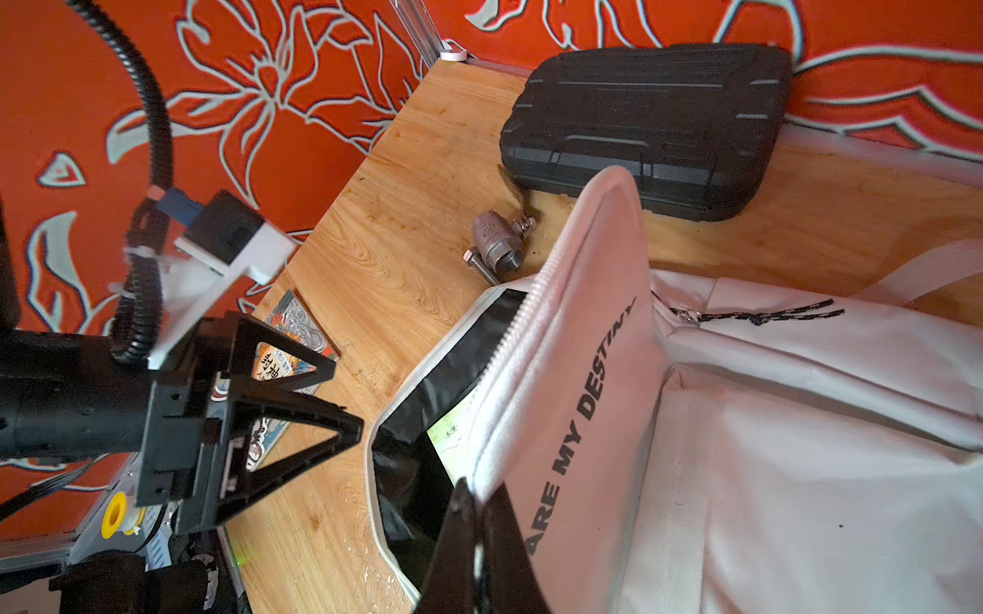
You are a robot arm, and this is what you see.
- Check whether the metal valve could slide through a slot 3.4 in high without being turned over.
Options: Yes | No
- Yes
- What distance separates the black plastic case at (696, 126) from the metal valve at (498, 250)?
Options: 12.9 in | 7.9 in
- 7.9 in
